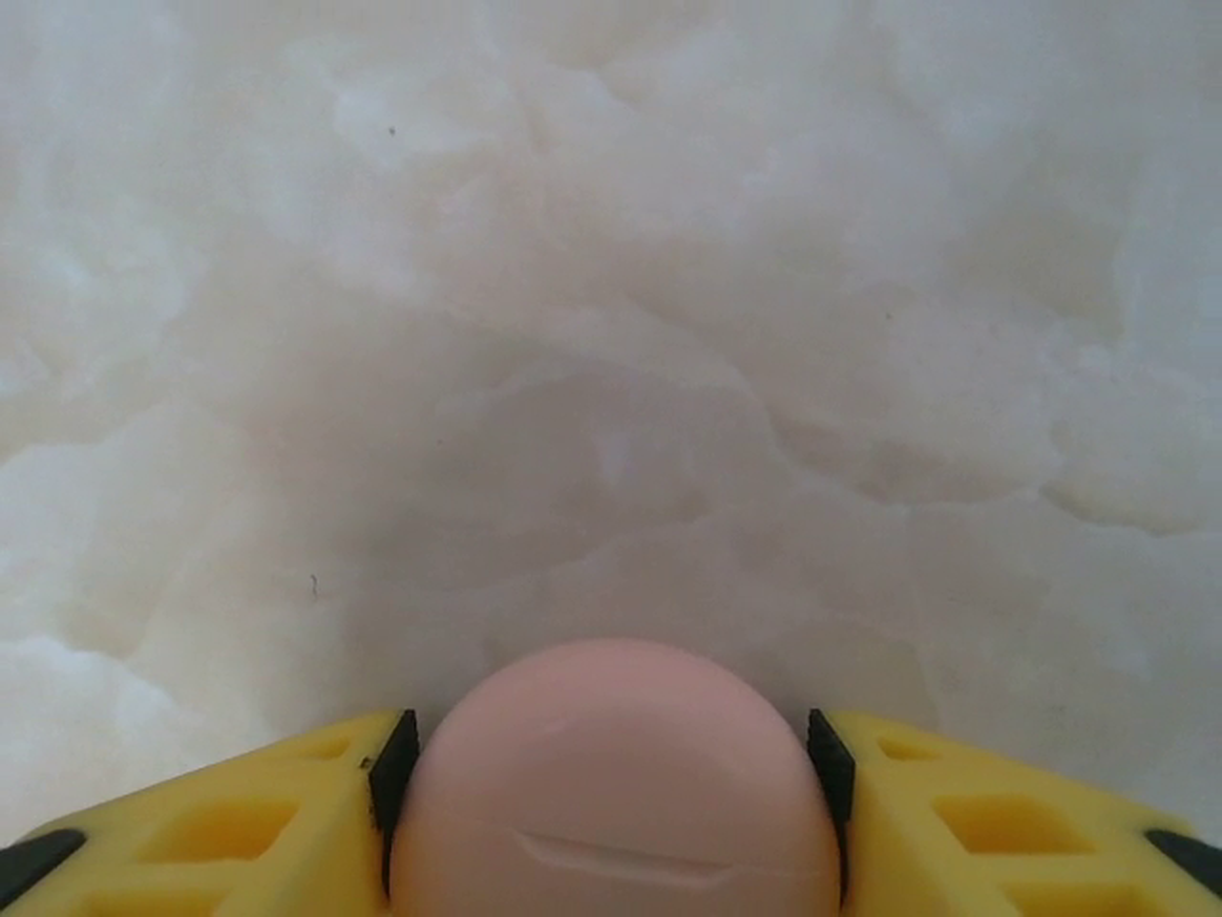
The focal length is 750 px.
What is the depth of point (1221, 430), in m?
0.093
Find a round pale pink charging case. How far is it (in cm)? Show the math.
Location: (617, 778)
Edge pixels: (413, 778), (816, 778)
Span in pixels = 816 - 413 = 403 px
Physical span ≈ 4.3 cm
Distance = focal length · physical span / span in pixels = 750 · 4.3 / 403 = 8.0 cm
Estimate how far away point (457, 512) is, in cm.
9.6
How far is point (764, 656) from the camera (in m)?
0.095
